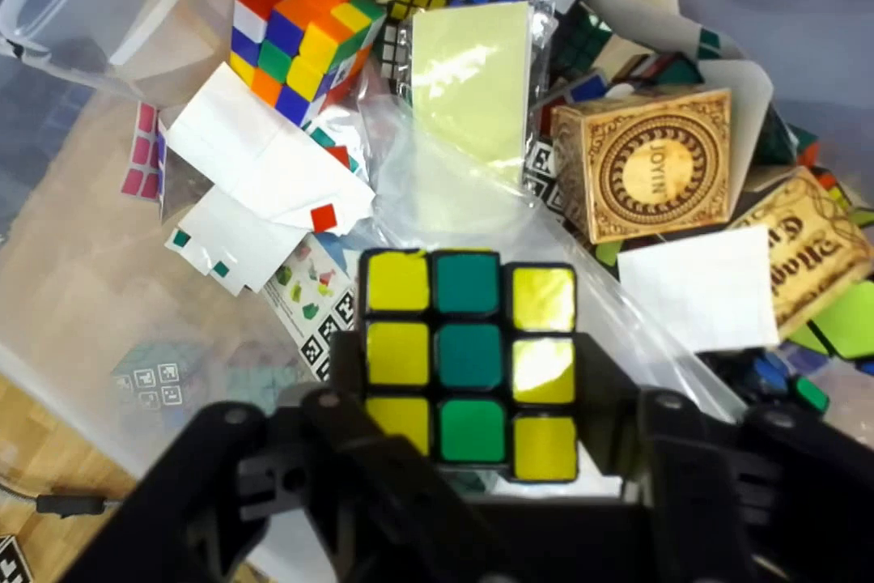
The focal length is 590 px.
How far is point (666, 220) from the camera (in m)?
0.256
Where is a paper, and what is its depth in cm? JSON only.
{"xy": [695, 291], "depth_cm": 26.5}
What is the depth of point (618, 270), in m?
0.274
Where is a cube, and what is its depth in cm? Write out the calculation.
Position in the image: (470, 360)
Edges: (467, 249), (467, 467)
Size in the image = 467 - 249 = 218 px
Actual size ≈ 5.2 cm
Distance from the camera = focal length × actual size / size in the image = 590 × 5.2 / 218 = 14.1 cm
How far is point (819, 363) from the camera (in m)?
0.274
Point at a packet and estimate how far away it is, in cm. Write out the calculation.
Position in the image: (473, 105)
Edges: (396, 72), (542, 94)
Size in the image = √((542 - 396)² + (94 - 72)²) = 148 px
Actual size ≈ 7.7 cm
Distance from the camera = focal length × actual size / size in the image = 590 × 7.7 / 148 = 30.7 cm
